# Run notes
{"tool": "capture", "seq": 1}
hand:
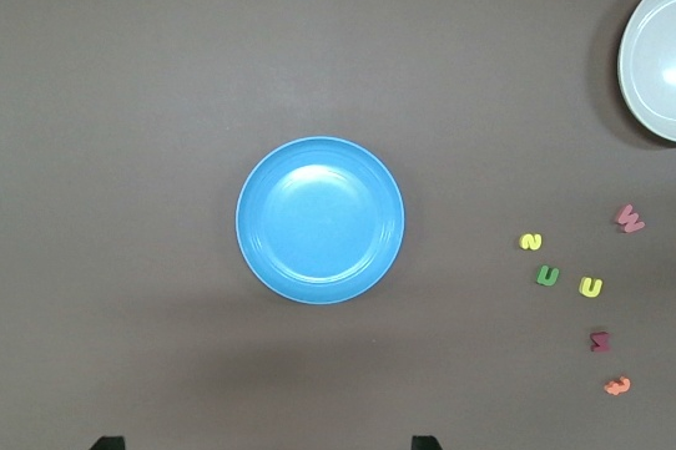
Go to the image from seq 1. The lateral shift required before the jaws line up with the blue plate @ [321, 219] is 34 millimetres right.
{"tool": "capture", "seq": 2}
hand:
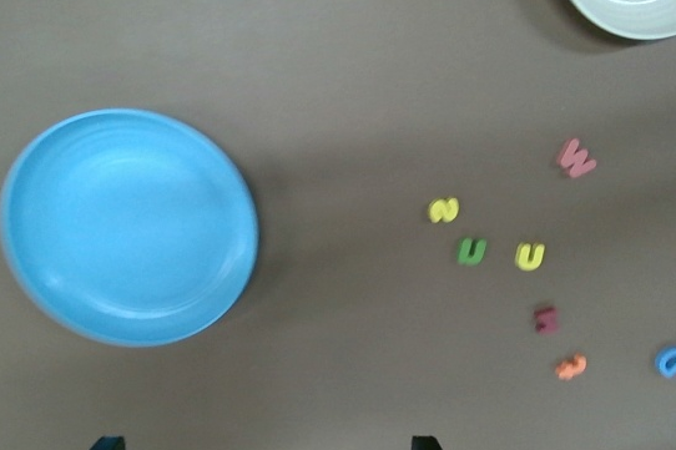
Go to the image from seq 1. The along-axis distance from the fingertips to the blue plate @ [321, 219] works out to 433 millimetres.
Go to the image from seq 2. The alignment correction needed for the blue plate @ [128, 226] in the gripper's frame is 135 millimetres left and 72 millimetres up.
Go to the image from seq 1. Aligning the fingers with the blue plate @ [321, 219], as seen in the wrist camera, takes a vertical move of 77 millimetres up.
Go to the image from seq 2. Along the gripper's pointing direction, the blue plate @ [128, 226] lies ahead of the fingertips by 248 millimetres.
